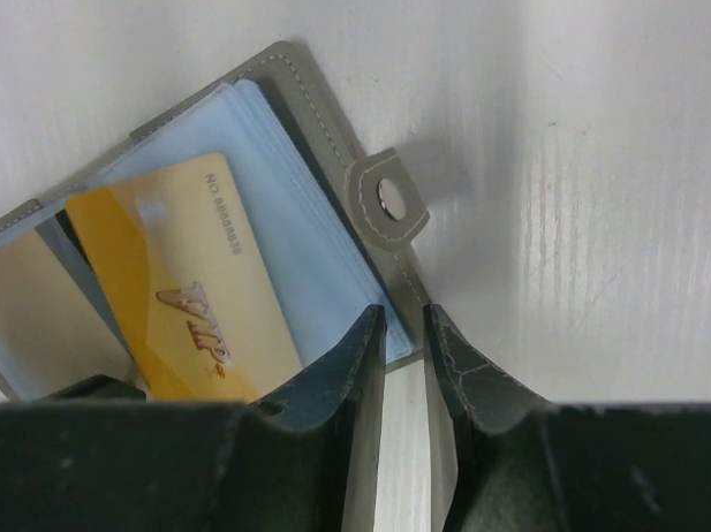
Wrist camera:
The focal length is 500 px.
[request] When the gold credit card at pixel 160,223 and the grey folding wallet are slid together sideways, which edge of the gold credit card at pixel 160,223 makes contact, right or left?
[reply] left
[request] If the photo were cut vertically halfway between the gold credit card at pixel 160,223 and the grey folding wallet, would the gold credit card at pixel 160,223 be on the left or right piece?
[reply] right
